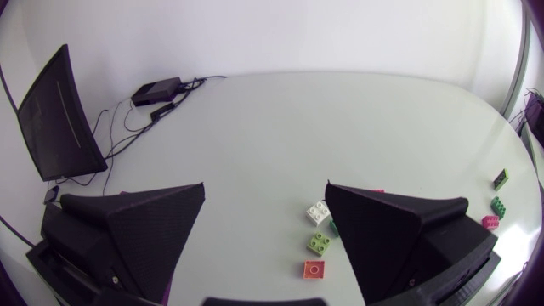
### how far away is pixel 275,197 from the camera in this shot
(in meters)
0.361 m

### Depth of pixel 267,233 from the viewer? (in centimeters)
31.1 cm

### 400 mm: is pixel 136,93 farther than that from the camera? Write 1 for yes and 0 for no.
1

